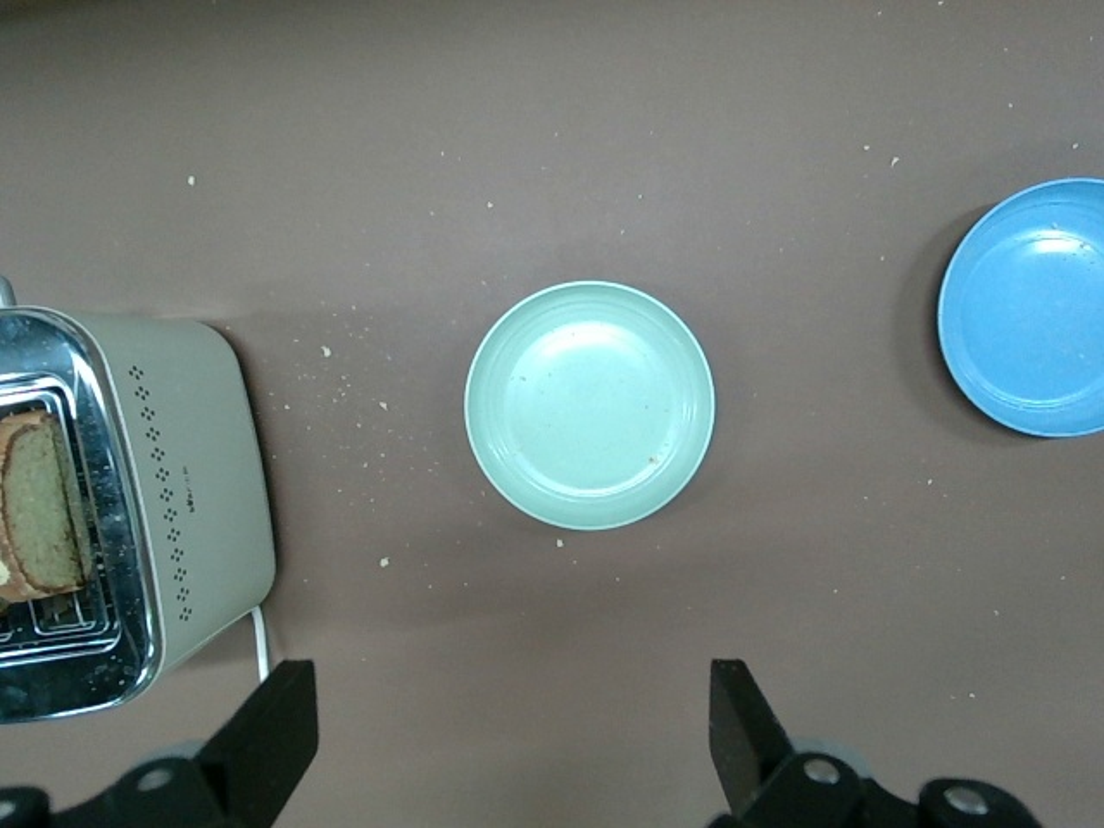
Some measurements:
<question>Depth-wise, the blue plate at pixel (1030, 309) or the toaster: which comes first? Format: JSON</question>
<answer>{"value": "toaster"}</answer>
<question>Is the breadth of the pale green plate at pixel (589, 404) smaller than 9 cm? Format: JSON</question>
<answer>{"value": false}</answer>
